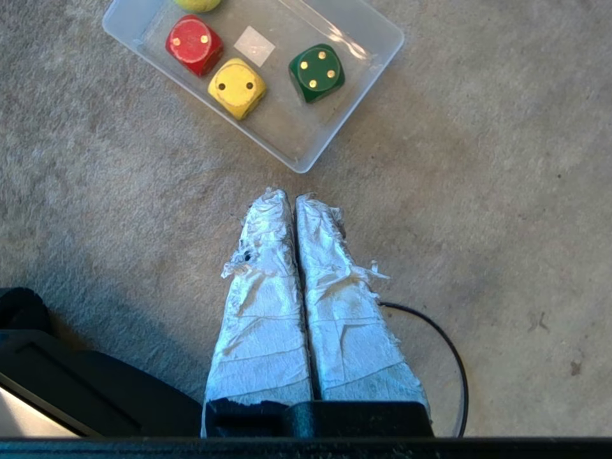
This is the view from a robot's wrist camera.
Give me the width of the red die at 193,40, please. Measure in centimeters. 5.8 cm
